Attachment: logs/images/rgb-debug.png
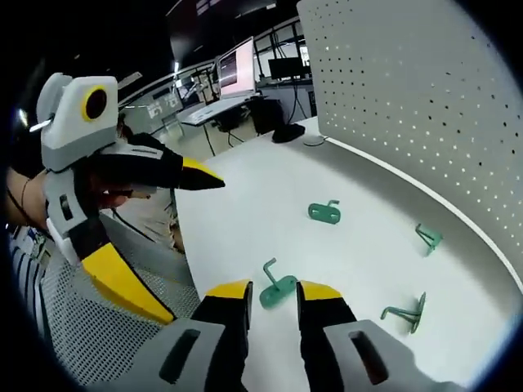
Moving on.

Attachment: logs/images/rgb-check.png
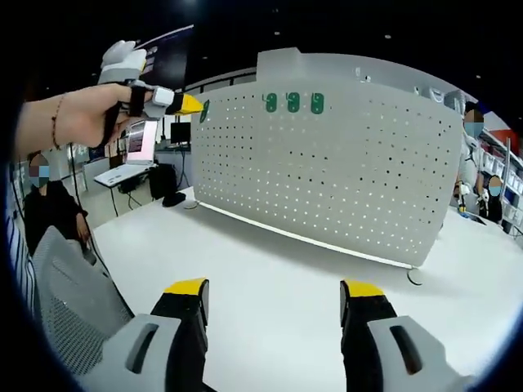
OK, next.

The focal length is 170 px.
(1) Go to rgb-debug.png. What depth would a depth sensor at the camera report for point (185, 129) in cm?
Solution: roughly 358 cm
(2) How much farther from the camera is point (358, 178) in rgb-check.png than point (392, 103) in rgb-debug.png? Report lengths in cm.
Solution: 11 cm
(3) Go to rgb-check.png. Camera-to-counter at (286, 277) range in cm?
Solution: roughly 30 cm
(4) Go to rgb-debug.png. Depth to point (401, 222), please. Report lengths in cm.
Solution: roughly 19 cm
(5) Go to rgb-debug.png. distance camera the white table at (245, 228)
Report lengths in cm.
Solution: roughly 25 cm
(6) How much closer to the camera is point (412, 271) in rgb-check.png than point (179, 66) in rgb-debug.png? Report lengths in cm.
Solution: 318 cm
